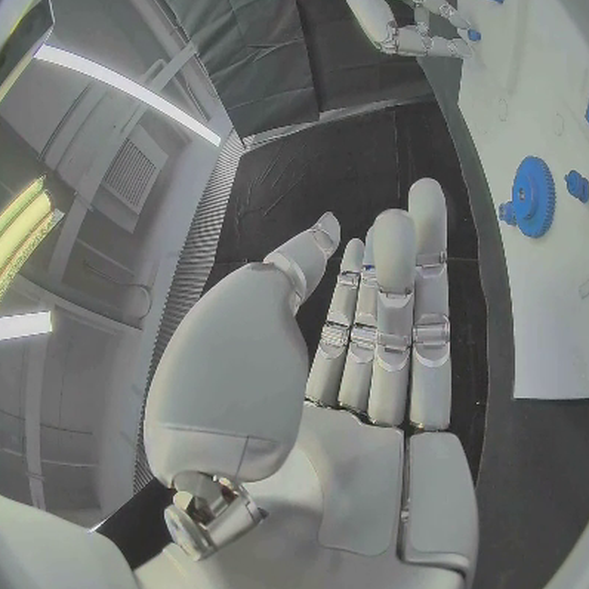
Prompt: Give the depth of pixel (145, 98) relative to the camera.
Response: Around 0.926 meters.

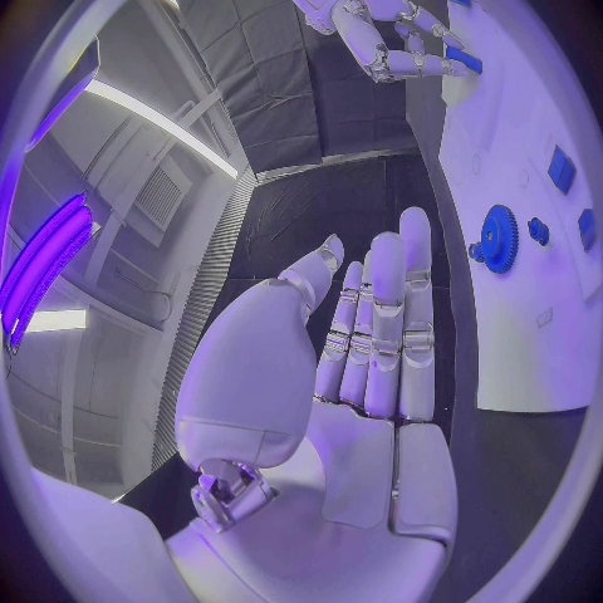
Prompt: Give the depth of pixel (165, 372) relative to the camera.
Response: Around 1.044 meters.

